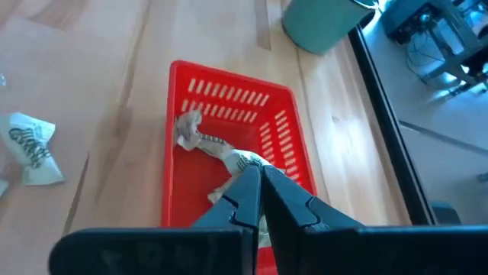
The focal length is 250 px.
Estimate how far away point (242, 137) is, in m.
0.25
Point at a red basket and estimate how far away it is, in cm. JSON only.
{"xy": [246, 105], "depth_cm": 23.7}
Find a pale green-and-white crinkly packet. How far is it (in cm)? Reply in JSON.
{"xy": [26, 132], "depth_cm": 16.2}
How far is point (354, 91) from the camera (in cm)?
39.3
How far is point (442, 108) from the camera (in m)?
2.68
